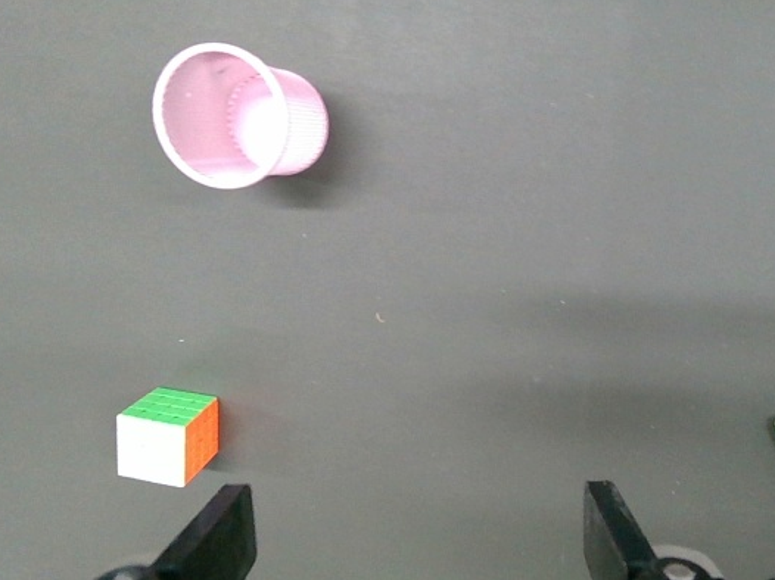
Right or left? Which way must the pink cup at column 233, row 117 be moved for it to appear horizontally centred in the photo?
right
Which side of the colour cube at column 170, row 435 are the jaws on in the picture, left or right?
right
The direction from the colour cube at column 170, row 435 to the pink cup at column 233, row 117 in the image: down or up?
up
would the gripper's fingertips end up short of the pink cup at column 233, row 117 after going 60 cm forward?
no
